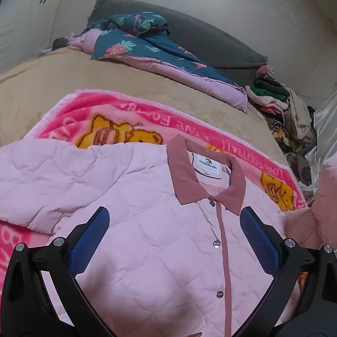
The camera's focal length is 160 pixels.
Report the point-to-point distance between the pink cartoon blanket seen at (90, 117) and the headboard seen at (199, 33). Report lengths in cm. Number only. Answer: 166.2
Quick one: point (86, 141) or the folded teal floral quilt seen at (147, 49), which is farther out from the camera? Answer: folded teal floral quilt seen at (147, 49)
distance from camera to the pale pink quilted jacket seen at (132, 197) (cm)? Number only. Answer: 26.7
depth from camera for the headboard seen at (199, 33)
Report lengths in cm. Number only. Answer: 125.0
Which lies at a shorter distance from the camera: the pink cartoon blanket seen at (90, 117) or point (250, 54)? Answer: pink cartoon blanket seen at (90, 117)
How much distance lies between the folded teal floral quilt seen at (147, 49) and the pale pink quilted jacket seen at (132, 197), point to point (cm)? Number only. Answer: 103.9
